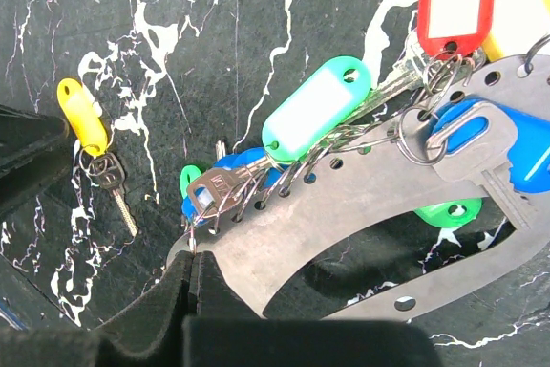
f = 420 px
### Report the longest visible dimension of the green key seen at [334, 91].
4.8 cm.

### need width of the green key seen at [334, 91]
Just about 2.1 cm.

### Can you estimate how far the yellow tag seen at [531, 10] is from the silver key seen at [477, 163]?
Best guess: 4.8 cm.

